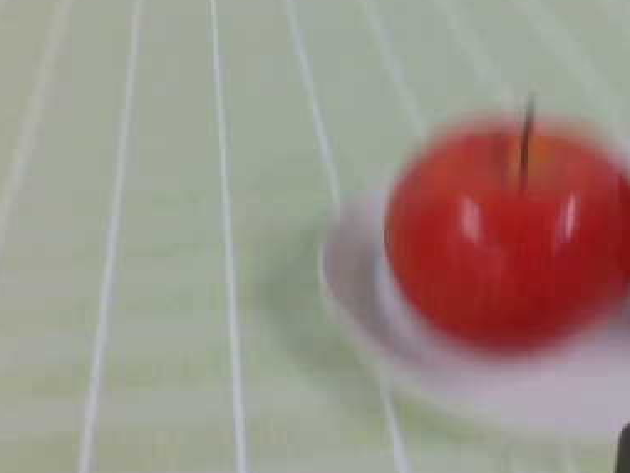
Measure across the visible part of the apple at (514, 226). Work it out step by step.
Real span ~ 7.2 cm
Edges: (483, 122), (549, 344)
Span in pixels = sqrt((549 - 483)**2 + (344 - 122)**2) = 232 px
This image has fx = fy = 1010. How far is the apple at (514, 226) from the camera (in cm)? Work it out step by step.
Distance = focal length * real span / span in pixels = 1010 * 7.2 / 232 = 31.3 cm
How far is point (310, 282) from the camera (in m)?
0.381
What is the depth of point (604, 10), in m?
0.581
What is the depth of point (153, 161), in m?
0.470
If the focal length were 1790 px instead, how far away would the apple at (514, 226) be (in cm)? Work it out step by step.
Distance = focal length * real span / span in pixels = 1790 * 7.2 / 232 = 55.6 cm
